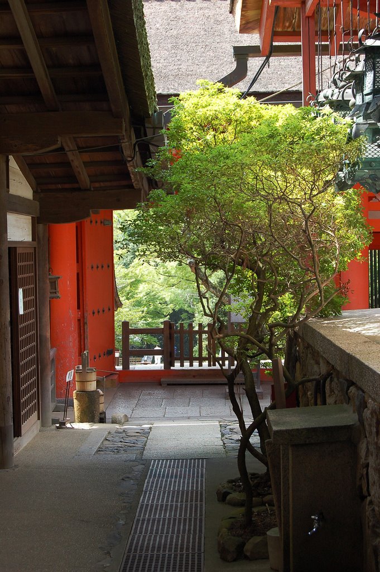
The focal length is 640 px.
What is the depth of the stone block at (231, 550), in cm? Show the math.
Edges: (217, 546), (244, 546)
Real size ≈ 17.9 cm
Size in the image = 244 - 217 = 27 px
Depth = focal length * real size / size in the image = 640 * 17.9 / 27 = 424.3 cm
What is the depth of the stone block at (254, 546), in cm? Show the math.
Edges: (243, 549), (268, 549)
Real size ≈ 16.6 cm
Size in the image = 268 - 243 = 25 px
Depth = focal length * real size / size in the image = 640 * 16.6 / 25 = 425.0 cm
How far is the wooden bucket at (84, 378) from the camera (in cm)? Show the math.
Edges: (80, 365), (80, 391)
Real size ≈ 37.6 cm
Size in the image = 391 - 365 = 26 px
Depth = focal length * real size / size in the image = 640 * 37.6 / 26 = 925.5 cm
